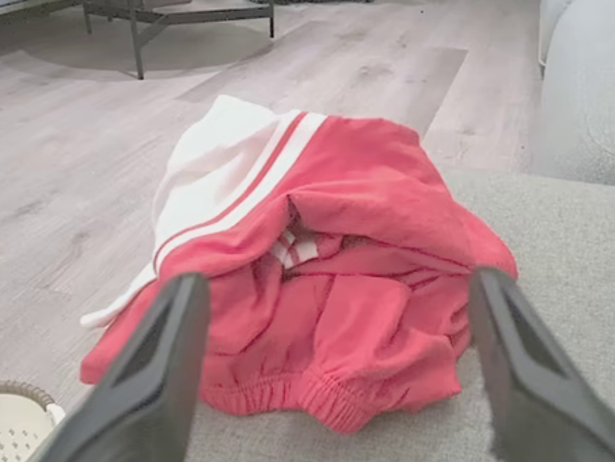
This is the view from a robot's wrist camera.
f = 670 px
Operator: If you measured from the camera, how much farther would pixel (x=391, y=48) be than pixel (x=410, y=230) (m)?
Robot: 2.15 meters
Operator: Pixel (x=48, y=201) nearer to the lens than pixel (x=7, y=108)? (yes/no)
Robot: yes
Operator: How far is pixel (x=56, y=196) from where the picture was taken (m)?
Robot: 1.35 meters
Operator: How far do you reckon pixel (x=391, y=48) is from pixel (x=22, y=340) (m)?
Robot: 1.86 meters
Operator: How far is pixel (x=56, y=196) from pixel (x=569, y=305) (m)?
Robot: 1.19 meters
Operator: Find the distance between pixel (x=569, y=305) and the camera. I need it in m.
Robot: 0.36 meters
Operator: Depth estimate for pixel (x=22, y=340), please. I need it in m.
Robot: 0.95 meters
